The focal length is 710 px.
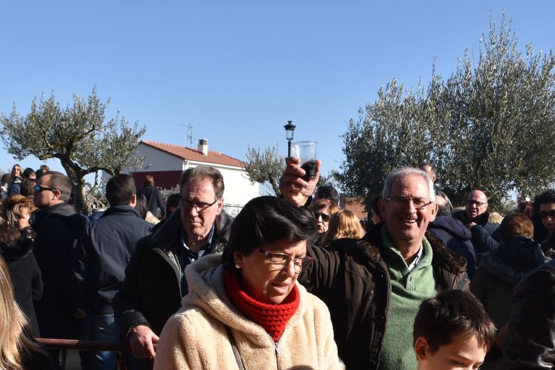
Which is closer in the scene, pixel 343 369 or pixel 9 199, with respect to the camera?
pixel 343 369

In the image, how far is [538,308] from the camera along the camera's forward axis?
2.73m

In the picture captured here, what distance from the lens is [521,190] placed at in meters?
29.0

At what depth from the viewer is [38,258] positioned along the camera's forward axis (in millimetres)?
7048

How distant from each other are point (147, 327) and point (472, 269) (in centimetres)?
446

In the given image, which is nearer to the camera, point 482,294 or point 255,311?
point 255,311

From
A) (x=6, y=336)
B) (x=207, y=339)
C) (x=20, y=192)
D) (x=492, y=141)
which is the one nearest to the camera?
(x=207, y=339)

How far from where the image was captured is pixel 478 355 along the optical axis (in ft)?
8.22

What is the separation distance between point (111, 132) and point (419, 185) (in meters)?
29.8

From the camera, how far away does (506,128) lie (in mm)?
28581

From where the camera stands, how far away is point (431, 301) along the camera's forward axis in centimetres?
268

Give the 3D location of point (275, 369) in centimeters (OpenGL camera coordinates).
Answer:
(-1, -68, -258)

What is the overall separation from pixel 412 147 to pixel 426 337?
28.9m

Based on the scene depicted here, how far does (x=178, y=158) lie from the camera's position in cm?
6288

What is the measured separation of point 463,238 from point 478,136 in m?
24.3

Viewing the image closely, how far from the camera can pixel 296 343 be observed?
8.75 feet

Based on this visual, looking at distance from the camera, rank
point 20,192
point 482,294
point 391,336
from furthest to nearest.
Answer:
point 20,192, point 482,294, point 391,336

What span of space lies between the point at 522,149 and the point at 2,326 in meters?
28.0

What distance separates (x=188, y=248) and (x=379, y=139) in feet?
96.5

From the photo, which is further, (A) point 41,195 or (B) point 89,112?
(B) point 89,112

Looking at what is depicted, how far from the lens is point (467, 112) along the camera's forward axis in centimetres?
3000

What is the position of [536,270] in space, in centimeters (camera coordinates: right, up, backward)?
(107, -35, -283)

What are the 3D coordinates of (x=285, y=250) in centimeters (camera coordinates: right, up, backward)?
(3, -24, -256)
